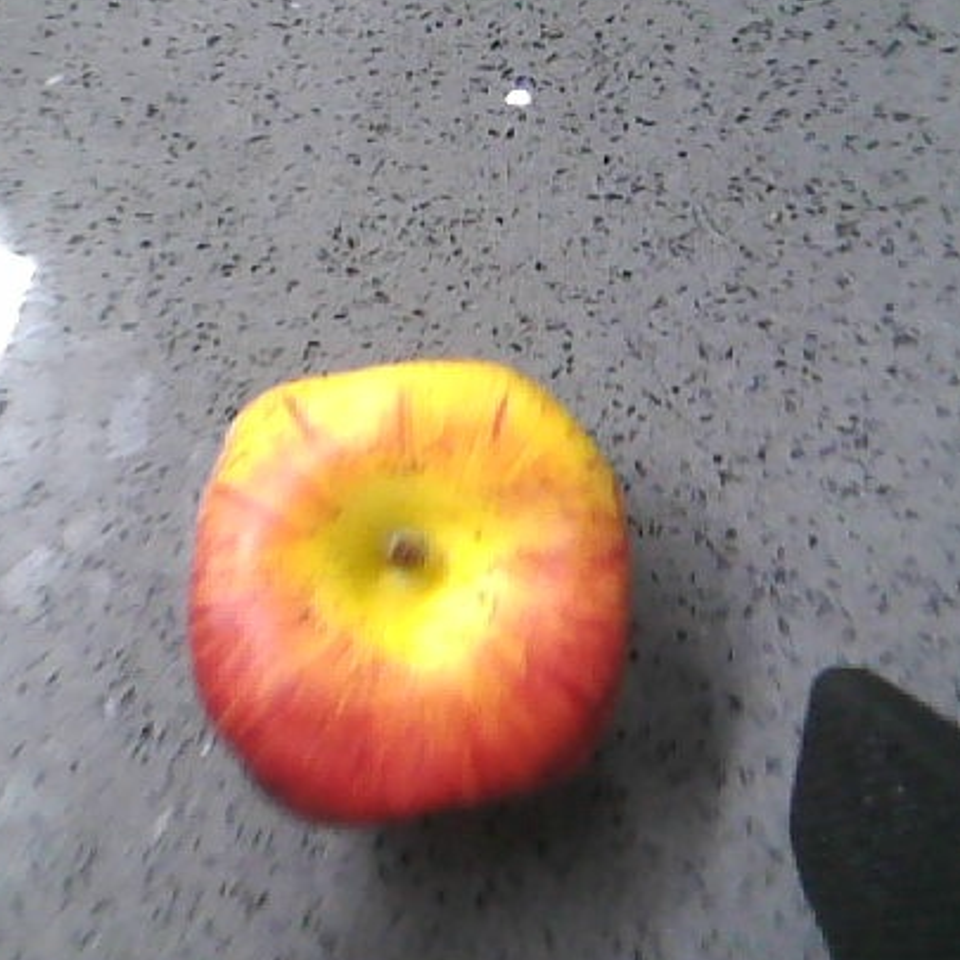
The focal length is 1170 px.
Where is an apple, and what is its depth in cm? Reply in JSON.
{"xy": [411, 600], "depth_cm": 16.0}
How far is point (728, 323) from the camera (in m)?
0.24
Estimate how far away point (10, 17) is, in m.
0.26
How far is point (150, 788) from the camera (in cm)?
21.2
